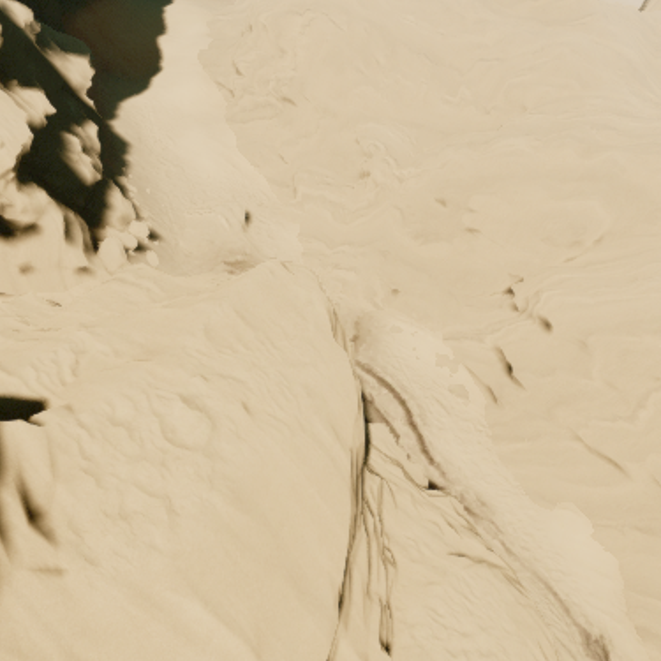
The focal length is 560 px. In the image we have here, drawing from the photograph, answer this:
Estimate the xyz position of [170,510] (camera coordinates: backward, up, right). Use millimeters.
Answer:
(-8123, -2642, -2398)

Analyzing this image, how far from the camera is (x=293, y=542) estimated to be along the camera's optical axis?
928cm

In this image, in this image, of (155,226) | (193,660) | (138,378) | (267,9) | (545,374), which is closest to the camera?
(193,660)

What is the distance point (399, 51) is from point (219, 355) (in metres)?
29.1

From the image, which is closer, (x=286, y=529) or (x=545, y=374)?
(x=286, y=529)

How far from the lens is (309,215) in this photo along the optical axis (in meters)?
33.3

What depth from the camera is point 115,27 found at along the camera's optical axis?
131 feet

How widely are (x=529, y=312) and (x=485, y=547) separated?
14.3 m

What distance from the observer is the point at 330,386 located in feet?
36.8

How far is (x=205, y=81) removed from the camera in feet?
129

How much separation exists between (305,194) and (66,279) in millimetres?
15874

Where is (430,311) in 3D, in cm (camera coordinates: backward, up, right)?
(-3070, 107, 500)

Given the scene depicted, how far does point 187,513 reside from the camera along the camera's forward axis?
26.9 ft

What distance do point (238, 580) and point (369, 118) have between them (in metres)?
29.8

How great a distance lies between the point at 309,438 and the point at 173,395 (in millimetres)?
2647

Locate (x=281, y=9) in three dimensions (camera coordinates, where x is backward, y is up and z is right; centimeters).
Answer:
(-3398, 1975, -318)

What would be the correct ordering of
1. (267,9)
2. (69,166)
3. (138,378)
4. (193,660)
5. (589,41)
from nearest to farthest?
(193,660) → (138,378) → (69,166) → (589,41) → (267,9)

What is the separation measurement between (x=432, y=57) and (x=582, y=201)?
13083 millimetres

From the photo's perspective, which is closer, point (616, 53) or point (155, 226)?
point (155, 226)

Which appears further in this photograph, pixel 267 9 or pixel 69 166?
pixel 267 9

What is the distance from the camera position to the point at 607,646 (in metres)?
22.9

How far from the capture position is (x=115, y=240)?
79.0 ft

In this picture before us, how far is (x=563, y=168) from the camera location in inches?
1108
